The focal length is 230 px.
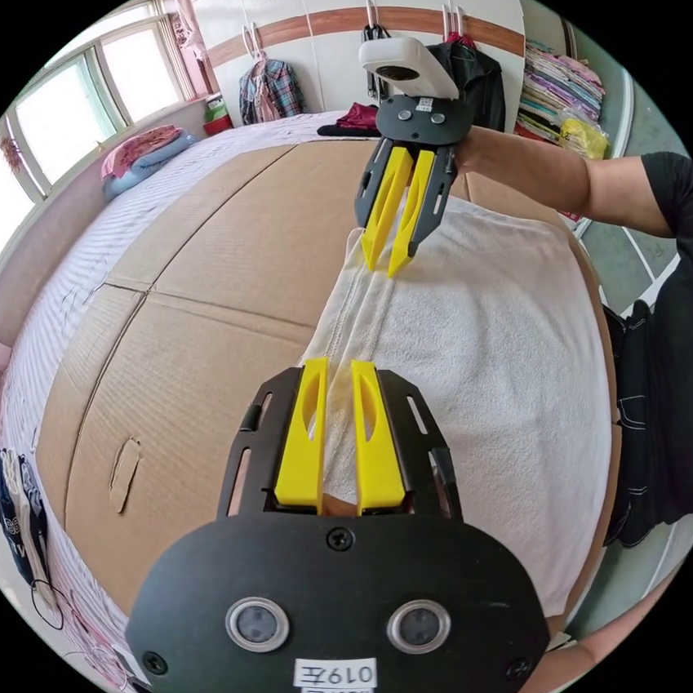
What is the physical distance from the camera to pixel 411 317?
0.964ft

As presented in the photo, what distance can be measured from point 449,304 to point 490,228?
24.6cm

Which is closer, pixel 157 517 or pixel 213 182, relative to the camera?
pixel 157 517

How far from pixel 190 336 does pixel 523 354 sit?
49.9 cm

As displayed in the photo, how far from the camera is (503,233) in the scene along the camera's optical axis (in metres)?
0.37

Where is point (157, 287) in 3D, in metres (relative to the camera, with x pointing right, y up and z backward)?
(-0.415, 0.138, -0.397)

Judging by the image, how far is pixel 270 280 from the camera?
358mm

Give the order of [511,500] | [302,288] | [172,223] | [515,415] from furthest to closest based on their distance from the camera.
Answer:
[172,223] → [302,288] → [515,415] → [511,500]

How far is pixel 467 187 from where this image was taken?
0.49m

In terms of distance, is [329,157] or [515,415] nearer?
[515,415]

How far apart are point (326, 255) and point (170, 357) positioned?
0.31 metres

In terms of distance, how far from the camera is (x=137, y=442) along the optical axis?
0.804ft

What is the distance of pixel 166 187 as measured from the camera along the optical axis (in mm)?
862

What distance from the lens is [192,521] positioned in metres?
0.20

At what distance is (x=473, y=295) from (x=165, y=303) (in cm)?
55.0

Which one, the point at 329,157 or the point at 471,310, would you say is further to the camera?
the point at 329,157

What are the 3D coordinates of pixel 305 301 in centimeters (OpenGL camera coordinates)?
(-5.9, 6.6, -32.9)

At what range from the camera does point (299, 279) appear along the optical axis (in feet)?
1.16

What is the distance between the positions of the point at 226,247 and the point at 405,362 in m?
0.42

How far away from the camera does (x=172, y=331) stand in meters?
0.33

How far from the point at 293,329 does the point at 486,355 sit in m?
0.26

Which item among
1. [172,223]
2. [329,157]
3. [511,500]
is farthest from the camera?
[329,157]

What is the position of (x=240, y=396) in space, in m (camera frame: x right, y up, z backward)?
(-0.136, -0.063, -0.271)
